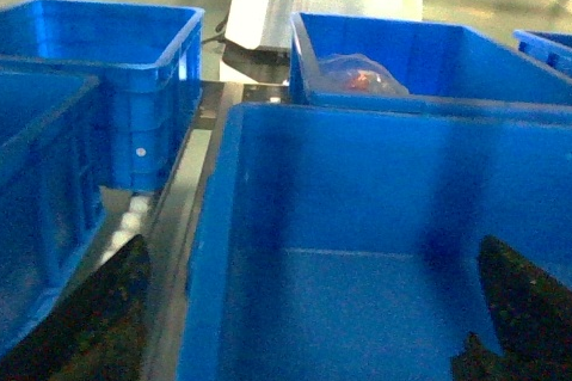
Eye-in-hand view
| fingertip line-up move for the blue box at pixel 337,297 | 49 mm right, 263 mm down |
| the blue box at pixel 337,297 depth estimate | 427 mm |
